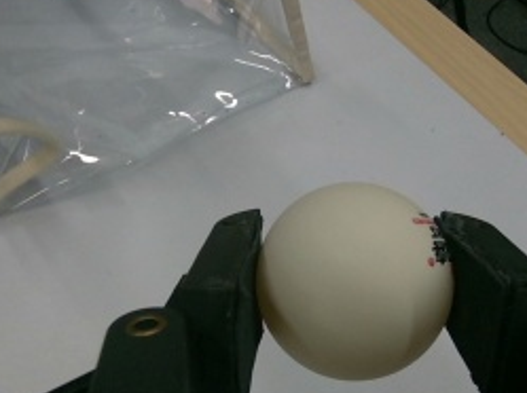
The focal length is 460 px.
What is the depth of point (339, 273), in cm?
8.1
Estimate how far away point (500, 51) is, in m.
1.467
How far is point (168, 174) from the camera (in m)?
0.295
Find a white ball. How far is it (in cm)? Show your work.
Location: (354, 279)
Endpoints: (354, 184), (354, 379)
Size in the image = 379 - 184 = 195 px
Physical size: about 3.7 cm
Distance from the camera = focal length * physical size / size in the image = 460 * 3.7 / 195 = 8.7 cm
